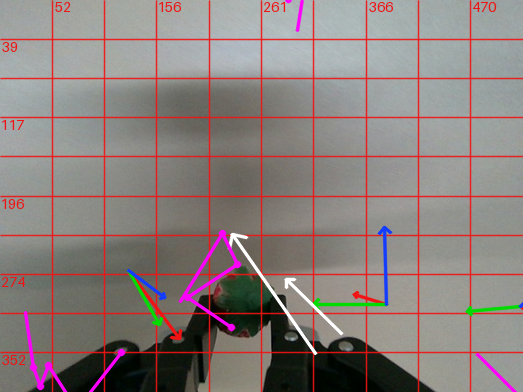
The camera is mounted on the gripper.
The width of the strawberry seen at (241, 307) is 2.6cm.
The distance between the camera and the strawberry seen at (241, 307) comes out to 14.1cm.
